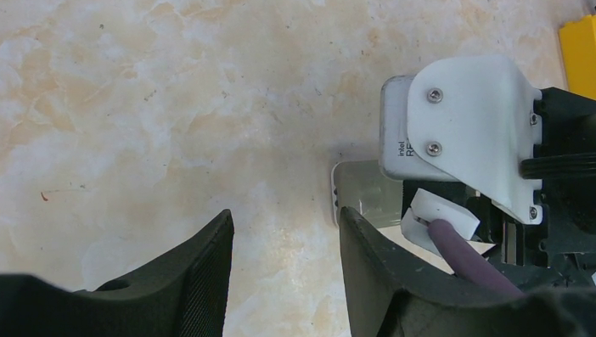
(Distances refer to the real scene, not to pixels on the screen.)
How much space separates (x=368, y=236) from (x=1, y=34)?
0.202m

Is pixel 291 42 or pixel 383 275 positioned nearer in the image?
pixel 383 275

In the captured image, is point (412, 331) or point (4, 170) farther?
point (4, 170)

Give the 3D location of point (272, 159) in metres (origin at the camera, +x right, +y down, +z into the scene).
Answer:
(-0.017, -0.006, 0.243)

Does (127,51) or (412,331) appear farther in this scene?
(127,51)

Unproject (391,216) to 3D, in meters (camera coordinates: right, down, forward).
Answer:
(0.067, 0.035, 0.264)

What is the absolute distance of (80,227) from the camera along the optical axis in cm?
18.9

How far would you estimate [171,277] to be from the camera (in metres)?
0.079

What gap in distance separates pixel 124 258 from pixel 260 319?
92mm

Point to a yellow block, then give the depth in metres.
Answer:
(595, 49), 0.392 metres

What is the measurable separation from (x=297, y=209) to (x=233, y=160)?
0.055 m

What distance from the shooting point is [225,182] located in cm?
22.7

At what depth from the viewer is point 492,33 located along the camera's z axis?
1.188 ft

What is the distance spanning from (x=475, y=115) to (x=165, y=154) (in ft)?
0.532

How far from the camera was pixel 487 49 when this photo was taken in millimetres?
357

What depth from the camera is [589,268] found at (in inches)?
15.87

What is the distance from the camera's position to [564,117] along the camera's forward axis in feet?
0.548

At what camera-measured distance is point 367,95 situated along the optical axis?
0.284m
